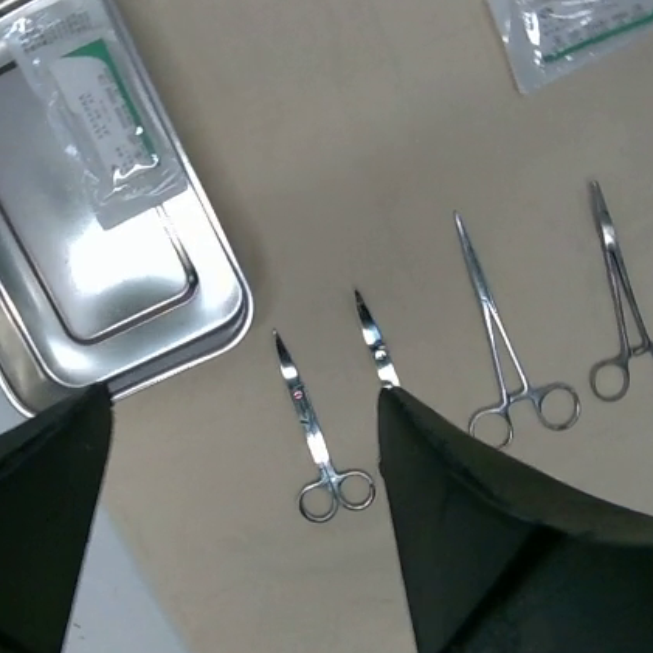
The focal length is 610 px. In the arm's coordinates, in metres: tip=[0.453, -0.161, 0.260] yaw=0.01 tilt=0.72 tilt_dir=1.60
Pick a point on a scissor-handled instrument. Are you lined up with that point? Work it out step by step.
Scissor-handled instrument: at (329, 481)
Where the gripper would land if lowered straight down: (271, 292)
Offset right in the image ~ 0.040 m
Offset up in the image ~ -0.125 m
Image right, in the arm's axes = (cos(yaw), sin(yaw)) = (cos(0.01), sin(0.01)) = (1.000, 0.010)
Image up, in the arm's axes = (-sin(yaw), cos(yaw)) = (-0.010, 1.000)
Move = offset right * image right + offset up * image up = 0.040 * (1.000, 0.010) + (-0.125) * (-0.010, 1.000) = (0.041, -0.125) m
Goal = tip + move = (0.453, -0.161) + (0.041, -0.125) = (0.494, -0.286) m
Length of the move = sqrt(0.041**2 + (-0.125)**2) = 0.132 m
Lined up (within 0.02 m)? 0.132 >= 0.02, so no
